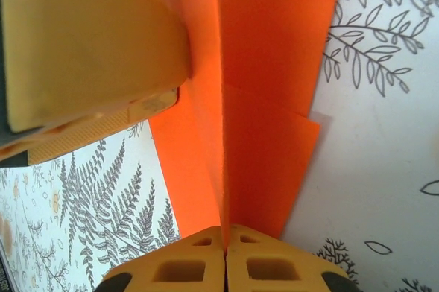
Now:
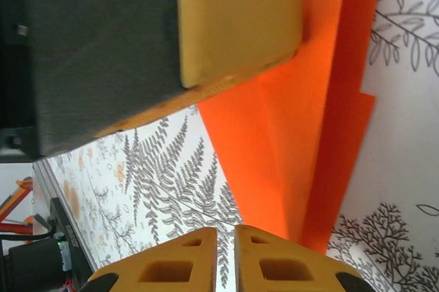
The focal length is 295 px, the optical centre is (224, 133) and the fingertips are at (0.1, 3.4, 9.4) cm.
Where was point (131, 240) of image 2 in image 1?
[65, 281]
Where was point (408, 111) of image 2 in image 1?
[351, 133]
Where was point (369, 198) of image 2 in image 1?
[314, 233]
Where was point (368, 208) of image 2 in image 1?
[314, 245]
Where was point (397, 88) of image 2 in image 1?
[339, 107]
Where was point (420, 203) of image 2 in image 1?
[369, 240]
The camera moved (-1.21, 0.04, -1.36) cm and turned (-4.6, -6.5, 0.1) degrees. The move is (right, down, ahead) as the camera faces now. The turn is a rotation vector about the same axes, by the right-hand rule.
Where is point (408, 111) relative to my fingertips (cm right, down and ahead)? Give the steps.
Match in image 1: (351, 133)
Lens distortion: small, but there's too little parallax to triangulate reliably
Depth by eye: about 8.2 cm
Right of the camera = (x - centre x) * depth / focal length = (408 - 224) * 8.2 / 295 = 5.1 cm
Down from the camera = (y - centre y) * depth / focal length = (111 - 133) * 8.2 / 295 = -0.6 cm
Offset = (right, down, depth) - fingertips = (5.1, -0.6, 8.2) - (0.1, 3.4, 9.4) = (5.0, -4.0, -1.2) cm
Between the fingers? no
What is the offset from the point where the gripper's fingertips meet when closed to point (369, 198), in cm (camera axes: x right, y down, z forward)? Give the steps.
Match in image 1: (314, 233)
Lens distortion: small
With the camera's turn undone = (314, 233) rotated by (4.6, 6.5, -0.1) degrees = (350, 211)
Parallax in x = 350 - 369 = -19 px
Pixels from centre = 350 - 224 = 126 px
Depth = (focal length * move right - pixels from centre * move ahead) / parallax = (295 * (-1.21) - 126 * (-1.36)) / (-19) = (-356.95 - (-171.36)) / (-19) = -185.59 / (-19) = 9.8 cm
Right of the camera = (x - centre x) * depth / focal length = (369 - 224) * 9.8 / 295 = 4.8 cm
Down from the camera = (y - centre y) * depth / focal length = (198 - 133) * 9.8 / 295 = 2.2 cm
Offset = (right, down, depth) - fingertips = (4.8, 2.2, 9.8) - (0.1, 3.4, 9.4) = (4.7, -1.2, 0.4) cm
Between the fingers? maybe
